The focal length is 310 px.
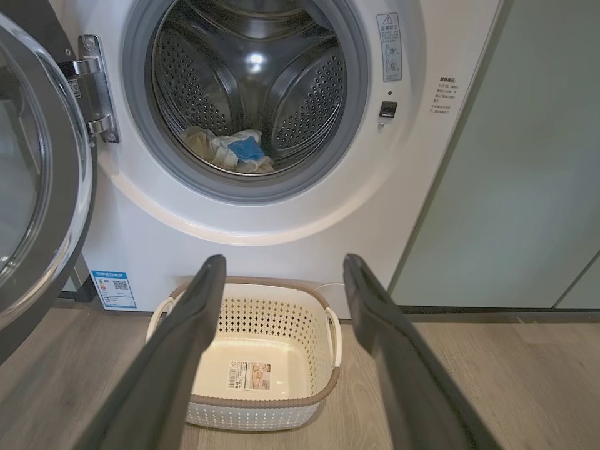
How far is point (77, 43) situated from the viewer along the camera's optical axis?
339mm

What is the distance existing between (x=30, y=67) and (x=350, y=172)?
0.395 metres

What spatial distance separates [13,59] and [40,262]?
0.194 meters

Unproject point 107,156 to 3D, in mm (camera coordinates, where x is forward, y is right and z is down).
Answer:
(433, -285, -101)

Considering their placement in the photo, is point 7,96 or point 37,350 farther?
point 37,350

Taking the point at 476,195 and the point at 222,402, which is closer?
the point at 222,402

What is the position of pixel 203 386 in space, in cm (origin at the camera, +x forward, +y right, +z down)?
(55.3, -17.7, 29.6)

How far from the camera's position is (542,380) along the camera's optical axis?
64.4cm

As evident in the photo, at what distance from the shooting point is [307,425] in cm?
52.2

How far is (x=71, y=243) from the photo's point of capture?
287 mm

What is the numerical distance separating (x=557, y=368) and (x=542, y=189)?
44.9 cm

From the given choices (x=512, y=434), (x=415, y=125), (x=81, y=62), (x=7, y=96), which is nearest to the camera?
(x=7, y=96)

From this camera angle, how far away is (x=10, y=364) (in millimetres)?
551

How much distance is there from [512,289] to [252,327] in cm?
55.4

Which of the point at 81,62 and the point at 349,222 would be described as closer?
the point at 81,62

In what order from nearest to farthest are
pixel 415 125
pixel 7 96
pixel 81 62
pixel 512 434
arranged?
pixel 7 96, pixel 81 62, pixel 415 125, pixel 512 434

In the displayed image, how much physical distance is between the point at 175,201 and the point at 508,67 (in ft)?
1.676

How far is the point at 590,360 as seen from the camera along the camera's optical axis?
0.704 meters

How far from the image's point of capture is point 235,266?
570 mm

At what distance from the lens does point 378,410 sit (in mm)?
558

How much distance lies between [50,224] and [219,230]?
257 millimetres

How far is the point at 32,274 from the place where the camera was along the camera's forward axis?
0.292 metres

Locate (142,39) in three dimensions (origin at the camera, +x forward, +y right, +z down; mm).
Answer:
(348, -191, -226)
